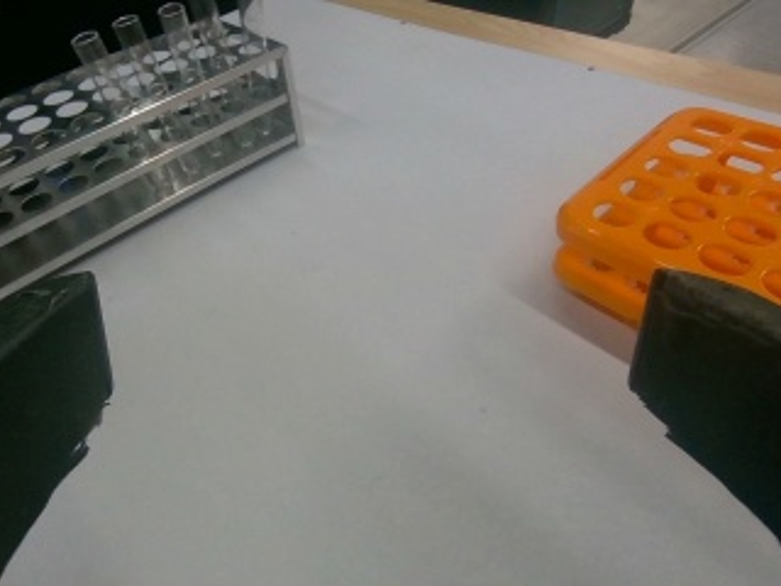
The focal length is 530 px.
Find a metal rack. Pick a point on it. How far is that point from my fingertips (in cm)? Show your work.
Where the fingertips would meet: pixel (373, 323), depth ≈ 11.2 cm
Metal rack: pixel (140, 152), depth ≈ 33.0 cm
Ahead = object depth − fingertip depth = 33.0 − 11.2 = 21.8 cm
Right of the fingertips ≈ -12.8 cm
Down from the fingertips ≈ -9.4 cm
Total distance = √(ahead² + right² + down²) = √(21.8² + (-12.8)² + (-9.4)²) = 27.0 cm
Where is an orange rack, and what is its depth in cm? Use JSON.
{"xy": [718, 203], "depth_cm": 22.4}
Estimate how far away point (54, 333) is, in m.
0.074
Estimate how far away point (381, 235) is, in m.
0.312
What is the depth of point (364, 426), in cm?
22.8
